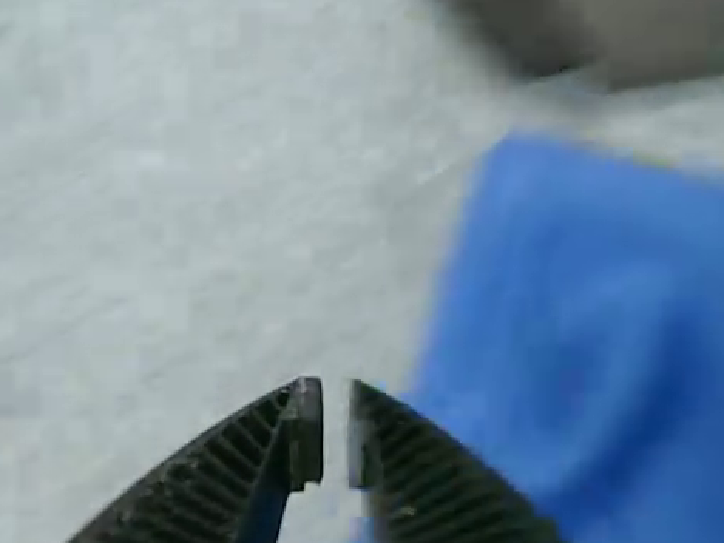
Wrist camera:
**What's the z-distance of point (306, 338) from the camera? I need it in centimeters.**
20.5

**Distance between point (306, 338) and point (570, 119) please
I need it in centimeters.**
9.7

**Looking at this photo, what's the depth of point (275, 441)? I need it in centimeters.**
10.8

**How far is point (570, 119) from me, looking through this camera? I need it in centimeters.**
19.6

**Camera distance of point (108, 301)? I need it in centimeters.**
21.2

**Depth-wise, point (485, 539) or point (187, 258): which comes first?**
point (485, 539)

**How much is the distance from point (187, 258) to point (11, 431)? I need it in centimeters.**
7.8

**Now find how far point (275, 441) is from point (485, 539). I need it in centimeters.**
3.6

